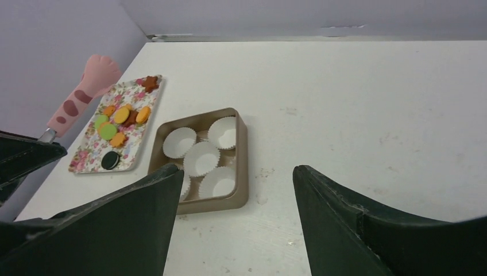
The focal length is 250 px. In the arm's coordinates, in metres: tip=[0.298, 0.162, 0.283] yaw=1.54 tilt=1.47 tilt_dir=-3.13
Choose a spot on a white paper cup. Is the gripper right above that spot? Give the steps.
White paper cup: pixel (201, 157)
Spot straight below the gripper: (304, 248)
Gap right in the image ≈ -0.186 m
Gap up in the image ≈ 0.185 m
Image right, in the arm's axes = (cos(yaw), sin(yaw)) = (cos(1.54), sin(1.54)) = (0.031, 1.000)
Image up, in the arm's axes = (-sin(yaw), cos(yaw)) = (-1.000, 0.031)
Move = gap right × image right + gap up × image up = -0.186 × (0.031, 1.000) + 0.185 × (-1.000, 0.031) = (-0.191, -0.180) m
Target = tip + move = (0.298, 0.162) + (-0.191, -0.180) = (0.107, -0.018) m
Distance to move = √((-0.191)² + (-0.180)²) = 0.262 m
Lined up (within 0.02 m)? 0.262 ≥ 0.02, so no
